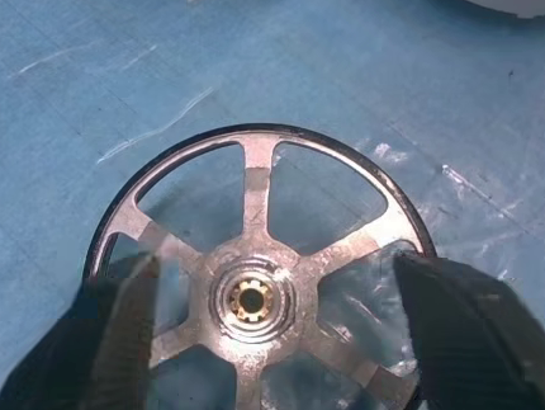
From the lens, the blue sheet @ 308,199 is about 15.6 cm away.
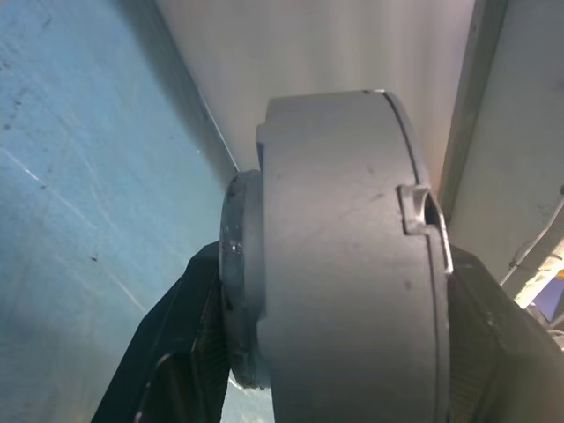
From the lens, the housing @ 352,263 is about 6.2 cm away.
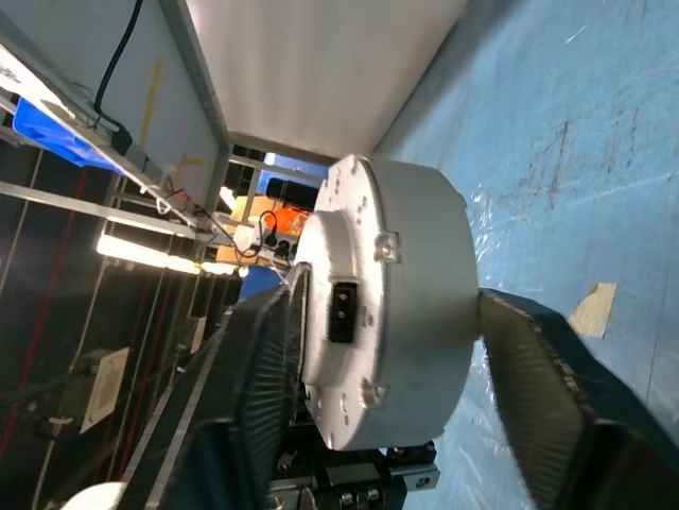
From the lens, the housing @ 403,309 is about 9.1 cm away.
